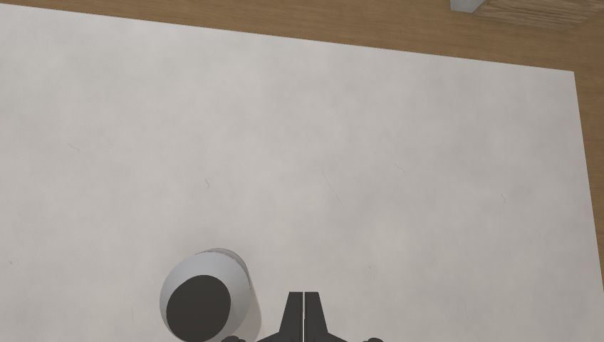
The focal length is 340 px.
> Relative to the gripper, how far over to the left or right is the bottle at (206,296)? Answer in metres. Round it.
left by 0.05
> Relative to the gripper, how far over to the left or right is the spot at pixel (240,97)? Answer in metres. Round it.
left by 0.06
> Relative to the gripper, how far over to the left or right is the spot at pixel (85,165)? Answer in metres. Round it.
left by 0.17
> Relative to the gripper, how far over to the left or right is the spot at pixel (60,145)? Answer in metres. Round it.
left by 0.19
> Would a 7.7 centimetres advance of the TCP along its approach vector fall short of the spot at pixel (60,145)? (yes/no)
Yes
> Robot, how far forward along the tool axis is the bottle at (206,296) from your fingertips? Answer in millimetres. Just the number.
26
